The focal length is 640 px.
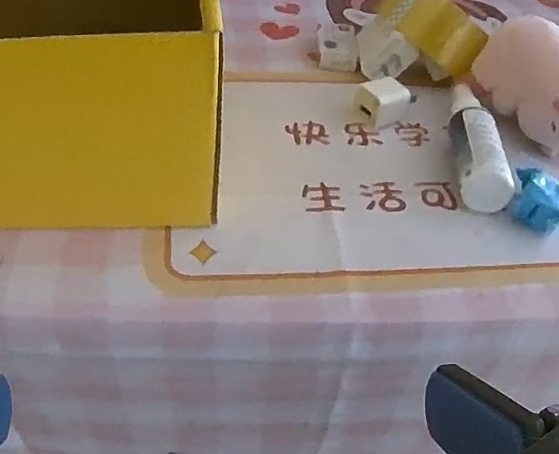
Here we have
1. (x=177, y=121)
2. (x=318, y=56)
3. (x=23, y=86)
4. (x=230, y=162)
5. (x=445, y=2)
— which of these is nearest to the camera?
(x=23, y=86)

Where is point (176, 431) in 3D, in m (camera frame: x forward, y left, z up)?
(0.360, 0.059, -0.121)

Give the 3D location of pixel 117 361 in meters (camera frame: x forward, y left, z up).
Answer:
(0.308, 0.080, -0.068)

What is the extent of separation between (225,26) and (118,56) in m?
0.271

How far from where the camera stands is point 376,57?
1.484ft

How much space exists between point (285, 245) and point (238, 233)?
0.026 m

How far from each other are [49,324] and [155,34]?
0.479ft

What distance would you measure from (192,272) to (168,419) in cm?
9.3

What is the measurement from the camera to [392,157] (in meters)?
0.406

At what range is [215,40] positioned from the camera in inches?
10.38

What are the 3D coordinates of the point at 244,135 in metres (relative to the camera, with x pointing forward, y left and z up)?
(0.405, 0.022, 0.058)

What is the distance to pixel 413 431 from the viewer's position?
0.376 m

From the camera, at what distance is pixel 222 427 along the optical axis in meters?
0.359

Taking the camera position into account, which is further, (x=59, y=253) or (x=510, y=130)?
(x=510, y=130)

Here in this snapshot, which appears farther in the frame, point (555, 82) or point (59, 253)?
point (555, 82)

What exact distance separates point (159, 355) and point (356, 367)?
3.96 inches

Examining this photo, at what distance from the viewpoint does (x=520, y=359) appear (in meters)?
0.336

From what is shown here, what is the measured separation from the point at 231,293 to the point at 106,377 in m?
0.080

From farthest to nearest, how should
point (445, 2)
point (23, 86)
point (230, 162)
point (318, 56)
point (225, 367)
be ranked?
point (318, 56)
point (445, 2)
point (230, 162)
point (225, 367)
point (23, 86)

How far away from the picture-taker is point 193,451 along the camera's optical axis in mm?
379

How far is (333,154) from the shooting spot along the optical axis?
400 mm

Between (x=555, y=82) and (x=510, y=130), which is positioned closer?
(x=555, y=82)

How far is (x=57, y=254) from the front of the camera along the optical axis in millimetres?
317
